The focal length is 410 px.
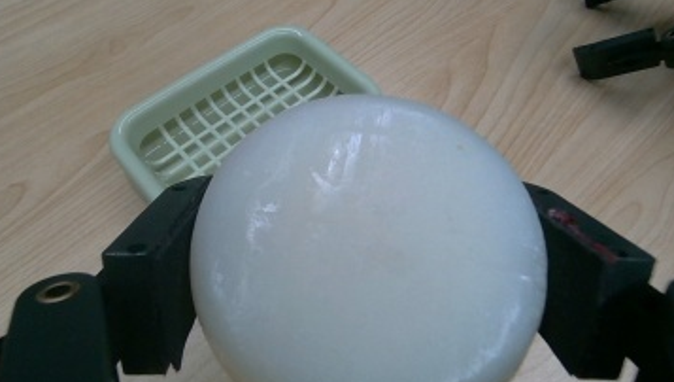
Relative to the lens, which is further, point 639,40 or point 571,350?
point 639,40

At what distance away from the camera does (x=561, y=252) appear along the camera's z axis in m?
0.078

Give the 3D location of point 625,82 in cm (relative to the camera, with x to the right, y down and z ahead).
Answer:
(18.6, -7.0, 27.1)

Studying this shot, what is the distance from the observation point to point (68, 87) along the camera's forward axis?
0.767 feet

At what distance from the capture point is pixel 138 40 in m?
0.256

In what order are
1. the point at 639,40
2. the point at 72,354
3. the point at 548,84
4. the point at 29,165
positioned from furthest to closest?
the point at 548,84
the point at 639,40
the point at 29,165
the point at 72,354

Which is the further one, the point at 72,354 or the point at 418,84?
the point at 418,84

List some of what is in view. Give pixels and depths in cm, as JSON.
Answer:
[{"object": "pale green slatted soap dish", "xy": [197, 114], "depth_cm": 21.2}, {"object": "round white soap", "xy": [367, 256], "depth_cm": 6.8}]

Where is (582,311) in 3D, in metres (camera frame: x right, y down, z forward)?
(0.042, 0.021, 0.073)

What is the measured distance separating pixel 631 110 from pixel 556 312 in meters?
0.239

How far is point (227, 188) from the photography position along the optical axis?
0.076 m

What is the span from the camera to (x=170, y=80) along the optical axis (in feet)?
0.797

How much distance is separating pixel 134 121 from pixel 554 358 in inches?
8.64

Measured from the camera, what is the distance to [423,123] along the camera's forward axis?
0.079 meters

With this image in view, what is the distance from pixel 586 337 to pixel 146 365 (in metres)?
0.075

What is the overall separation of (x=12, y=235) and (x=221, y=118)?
11.6cm

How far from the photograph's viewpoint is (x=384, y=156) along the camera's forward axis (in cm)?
7.4

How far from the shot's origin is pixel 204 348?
0.175 m
